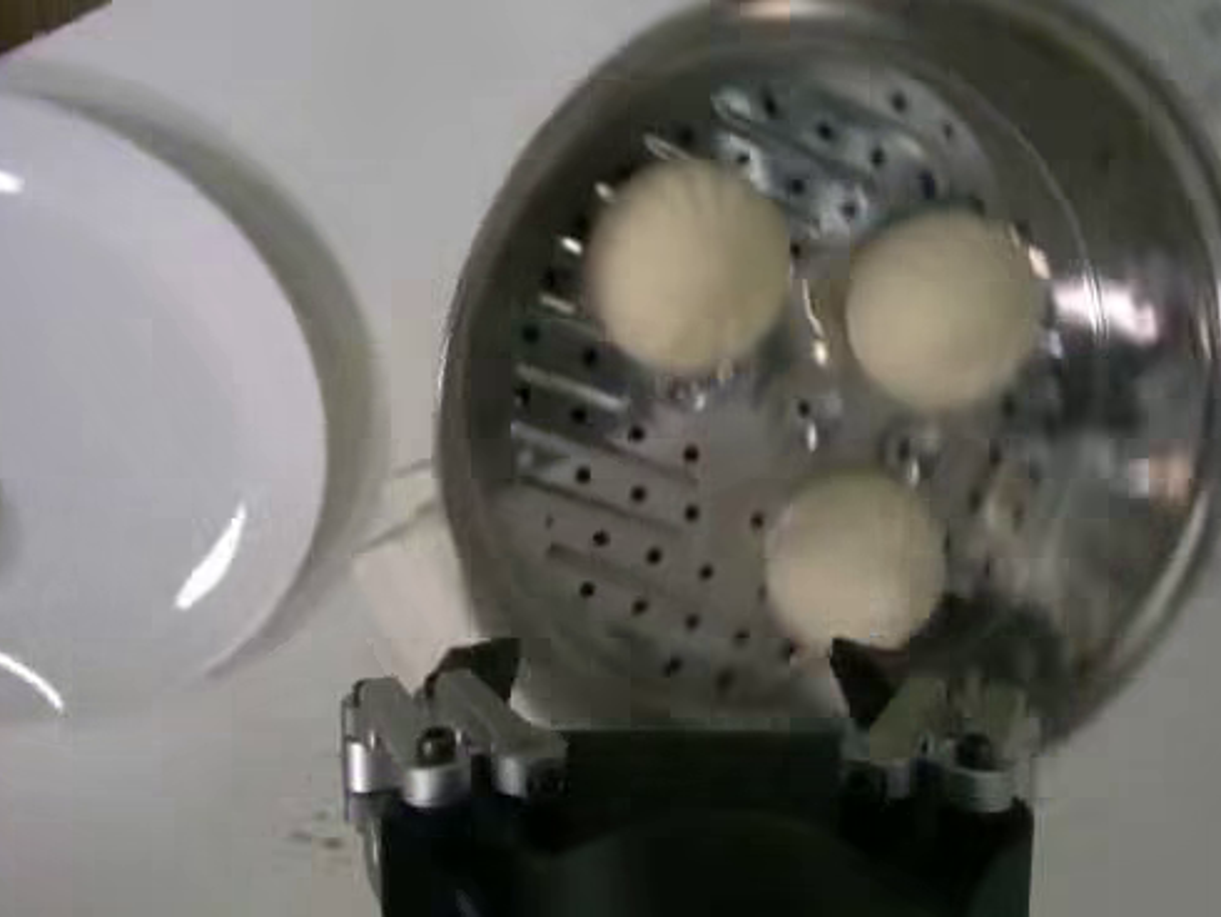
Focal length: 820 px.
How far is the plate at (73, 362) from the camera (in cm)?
43.1
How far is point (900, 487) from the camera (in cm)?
34.8
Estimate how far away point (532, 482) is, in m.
0.33
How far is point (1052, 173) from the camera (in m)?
0.33
